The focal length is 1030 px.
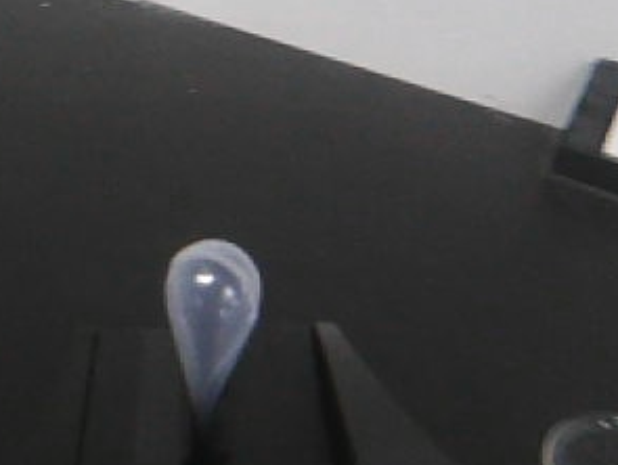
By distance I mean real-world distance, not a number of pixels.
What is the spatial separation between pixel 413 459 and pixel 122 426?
2.7cm

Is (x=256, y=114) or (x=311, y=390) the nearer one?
(x=311, y=390)

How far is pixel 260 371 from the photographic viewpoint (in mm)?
110

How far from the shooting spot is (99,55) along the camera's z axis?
0.856m

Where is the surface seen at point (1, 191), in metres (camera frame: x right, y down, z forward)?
(-0.197, -0.025, 0.649)

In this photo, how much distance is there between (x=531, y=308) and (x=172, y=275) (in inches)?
21.34

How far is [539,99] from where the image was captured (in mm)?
880

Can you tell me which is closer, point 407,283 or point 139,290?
point 139,290

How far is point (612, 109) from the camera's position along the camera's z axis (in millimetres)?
808

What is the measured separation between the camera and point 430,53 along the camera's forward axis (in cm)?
90.0

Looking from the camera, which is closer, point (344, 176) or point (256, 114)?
point (344, 176)

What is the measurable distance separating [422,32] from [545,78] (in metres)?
0.109

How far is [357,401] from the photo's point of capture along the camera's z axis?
102 mm

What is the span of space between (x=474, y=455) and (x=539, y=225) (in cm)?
25.3

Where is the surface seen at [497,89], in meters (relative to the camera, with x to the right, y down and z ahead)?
(0.160, -0.122, 0.891)

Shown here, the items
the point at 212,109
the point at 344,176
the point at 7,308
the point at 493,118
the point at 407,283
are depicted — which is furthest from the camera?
the point at 493,118

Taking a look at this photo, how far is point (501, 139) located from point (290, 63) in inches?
7.69

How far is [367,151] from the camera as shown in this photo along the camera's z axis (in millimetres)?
787

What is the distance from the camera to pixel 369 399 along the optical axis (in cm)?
10.3

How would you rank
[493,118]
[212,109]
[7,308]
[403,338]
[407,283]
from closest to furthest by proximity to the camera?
[7,308] → [403,338] → [407,283] → [212,109] → [493,118]

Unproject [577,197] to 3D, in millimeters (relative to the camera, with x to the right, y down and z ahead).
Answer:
(194, -26, 778)

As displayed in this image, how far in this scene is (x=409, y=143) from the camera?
2.659 feet

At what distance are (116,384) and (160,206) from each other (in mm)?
570
